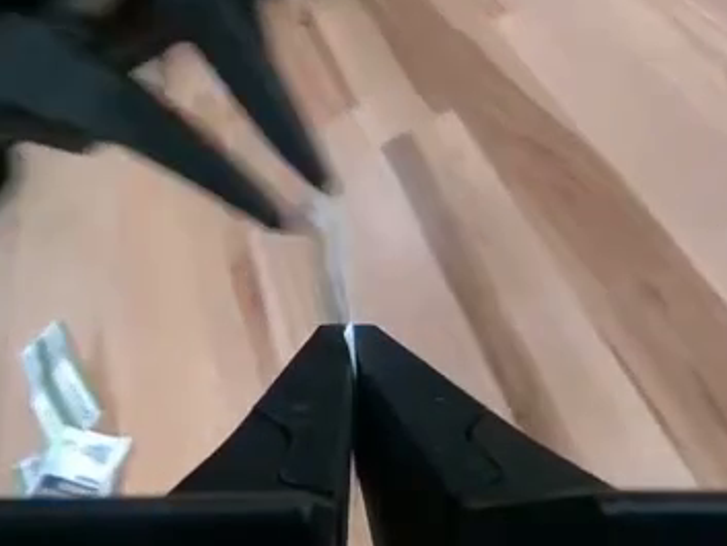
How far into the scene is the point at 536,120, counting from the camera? About 0.338 m.
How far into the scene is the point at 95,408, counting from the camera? About 0.348 m.
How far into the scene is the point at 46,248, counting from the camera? About 0.443 m.
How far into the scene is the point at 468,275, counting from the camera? About 0.307 m.
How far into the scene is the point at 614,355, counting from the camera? About 0.265 m.
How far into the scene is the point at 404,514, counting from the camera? About 0.074 m.
